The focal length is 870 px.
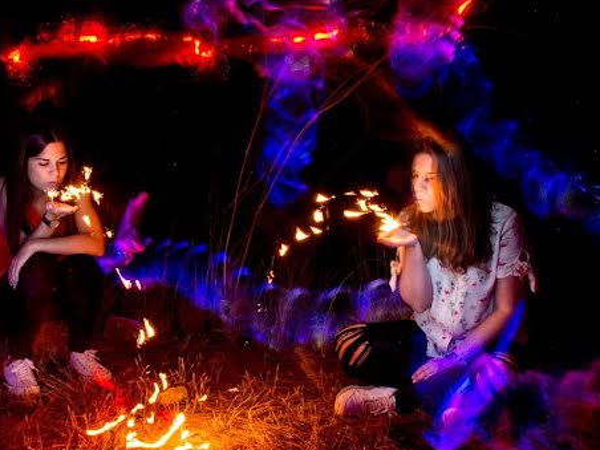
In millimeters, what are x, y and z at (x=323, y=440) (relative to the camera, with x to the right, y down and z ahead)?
(125, 1195, 4920)

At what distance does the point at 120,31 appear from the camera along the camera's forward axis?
25.9 ft

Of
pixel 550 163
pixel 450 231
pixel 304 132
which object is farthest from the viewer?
pixel 304 132

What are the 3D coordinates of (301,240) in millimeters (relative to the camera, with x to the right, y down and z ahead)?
(15, 148, 8211)

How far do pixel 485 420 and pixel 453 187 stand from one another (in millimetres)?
1239

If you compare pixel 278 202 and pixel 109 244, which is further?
pixel 278 202

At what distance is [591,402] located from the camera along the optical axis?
17.4ft

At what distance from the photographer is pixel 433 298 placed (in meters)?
5.00

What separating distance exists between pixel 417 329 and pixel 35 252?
2.39m

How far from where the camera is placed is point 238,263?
7479mm

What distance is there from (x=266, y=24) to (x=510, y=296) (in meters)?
3.83

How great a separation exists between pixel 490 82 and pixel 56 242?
4821 millimetres

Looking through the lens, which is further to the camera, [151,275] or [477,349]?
[151,275]

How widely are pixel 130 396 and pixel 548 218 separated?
3.70 m

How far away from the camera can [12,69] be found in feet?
23.7

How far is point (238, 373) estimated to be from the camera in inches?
234

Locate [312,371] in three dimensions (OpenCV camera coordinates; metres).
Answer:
(0.08, 0.97, 5.87)

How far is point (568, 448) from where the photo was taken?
4804 mm

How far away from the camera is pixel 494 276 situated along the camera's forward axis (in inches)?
189

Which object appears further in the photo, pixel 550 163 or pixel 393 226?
pixel 550 163

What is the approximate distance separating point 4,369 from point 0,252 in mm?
750

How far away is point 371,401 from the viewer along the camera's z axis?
515 centimetres

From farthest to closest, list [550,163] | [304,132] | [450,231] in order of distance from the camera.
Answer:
[304,132]
[550,163]
[450,231]
